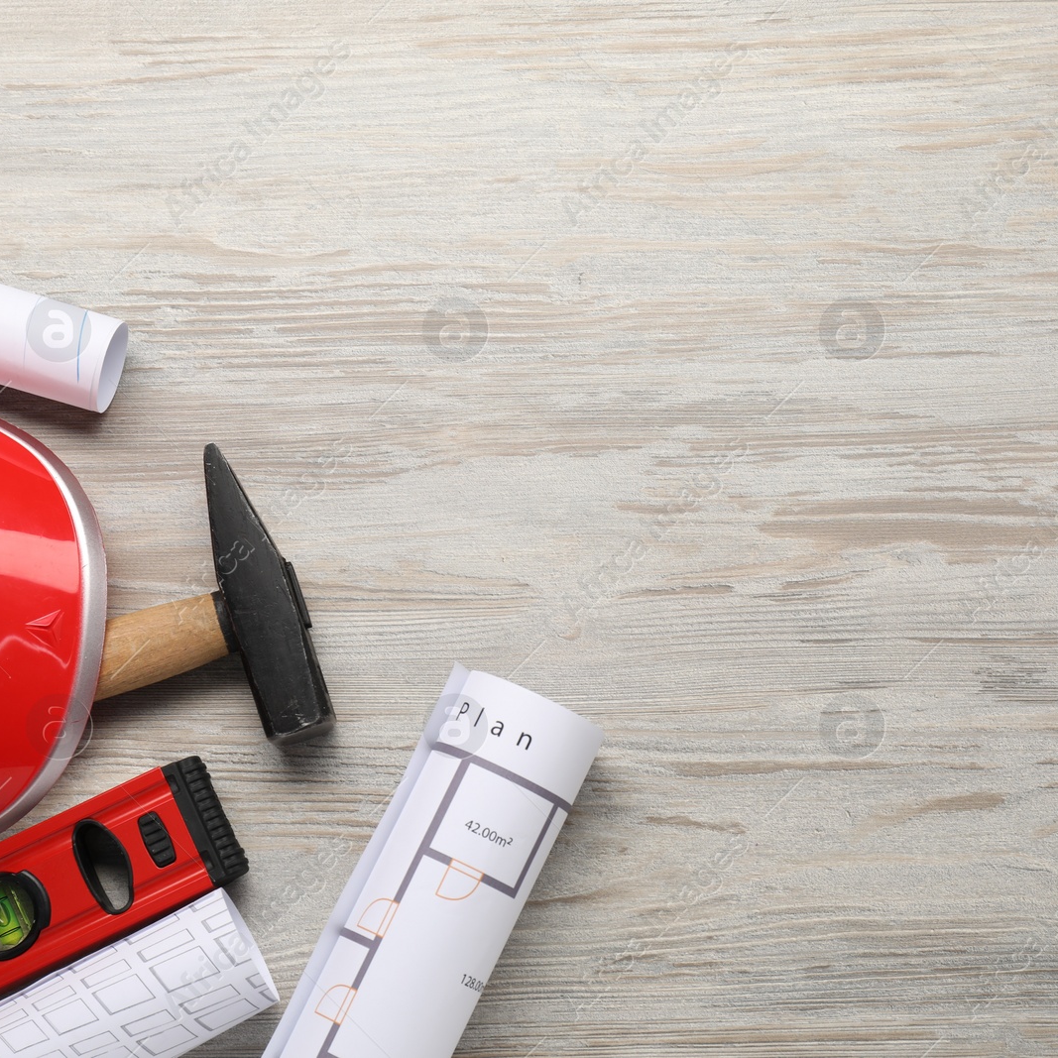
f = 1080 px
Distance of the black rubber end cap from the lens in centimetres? The camera is 42.5 cm from the black rubber end cap.
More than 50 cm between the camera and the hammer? No
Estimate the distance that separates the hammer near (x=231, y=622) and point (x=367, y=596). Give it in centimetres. About 5.6 cm, straight-line.
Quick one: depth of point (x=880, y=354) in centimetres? Maybe 47.2 cm.
